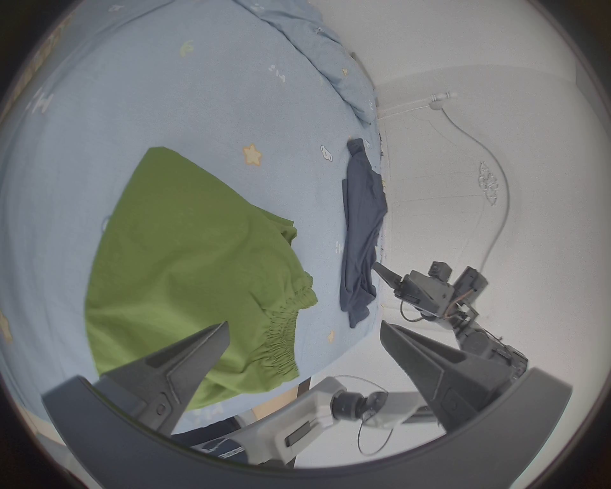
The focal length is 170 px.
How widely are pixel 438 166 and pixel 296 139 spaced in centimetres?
80.7

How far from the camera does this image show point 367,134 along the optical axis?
676 millimetres

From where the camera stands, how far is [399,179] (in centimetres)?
79.6

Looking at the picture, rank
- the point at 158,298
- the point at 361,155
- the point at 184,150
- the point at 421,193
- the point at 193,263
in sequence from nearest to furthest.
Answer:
1. the point at 158,298
2. the point at 193,263
3. the point at 184,150
4. the point at 361,155
5. the point at 421,193

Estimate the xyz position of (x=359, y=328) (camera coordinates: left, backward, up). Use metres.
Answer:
(-0.201, -0.560, -0.312)

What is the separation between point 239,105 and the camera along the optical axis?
207mm

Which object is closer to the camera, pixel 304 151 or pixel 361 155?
pixel 304 151

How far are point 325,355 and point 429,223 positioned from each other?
71.9 centimetres

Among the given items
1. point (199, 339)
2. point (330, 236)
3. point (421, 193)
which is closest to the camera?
point (199, 339)

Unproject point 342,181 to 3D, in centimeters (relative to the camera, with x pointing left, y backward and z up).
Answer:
(-10.8, -46.1, 18.7)

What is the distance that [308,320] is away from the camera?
337 millimetres

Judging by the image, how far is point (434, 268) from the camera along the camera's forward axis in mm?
250

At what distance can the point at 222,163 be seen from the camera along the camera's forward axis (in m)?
0.197

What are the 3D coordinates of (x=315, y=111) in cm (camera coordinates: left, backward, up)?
(-2.8, -36.6, 35.6)

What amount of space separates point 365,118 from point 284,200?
0.633 meters

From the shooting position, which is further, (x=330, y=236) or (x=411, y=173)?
(x=411, y=173)

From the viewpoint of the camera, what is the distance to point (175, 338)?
11.2cm

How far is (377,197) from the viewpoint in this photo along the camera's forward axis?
73.8 centimetres

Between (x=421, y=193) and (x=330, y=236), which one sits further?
(x=421, y=193)

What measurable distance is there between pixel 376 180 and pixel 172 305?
0.863m

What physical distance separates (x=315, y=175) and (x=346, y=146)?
248 millimetres

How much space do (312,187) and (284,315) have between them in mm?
264

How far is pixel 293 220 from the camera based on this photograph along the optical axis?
0.304m
